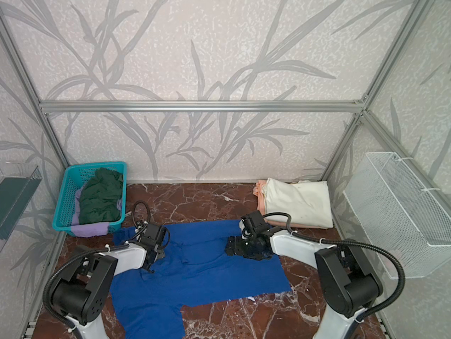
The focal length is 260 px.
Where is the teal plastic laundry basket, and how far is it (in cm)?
(74, 176), 117.7 cm
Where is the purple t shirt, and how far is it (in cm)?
(86, 230), 94.3 cm
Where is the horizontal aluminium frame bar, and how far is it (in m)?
(336, 106), 0.966 m
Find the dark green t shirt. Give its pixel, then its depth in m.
(100, 197), 1.087 m
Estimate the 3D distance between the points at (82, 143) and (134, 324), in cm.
76.0
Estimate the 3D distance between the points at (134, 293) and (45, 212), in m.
0.493
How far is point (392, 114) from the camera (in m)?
0.880
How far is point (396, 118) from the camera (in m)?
0.852
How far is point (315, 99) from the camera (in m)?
0.982
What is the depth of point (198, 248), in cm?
100.9
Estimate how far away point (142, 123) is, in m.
1.049
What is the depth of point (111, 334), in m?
0.818
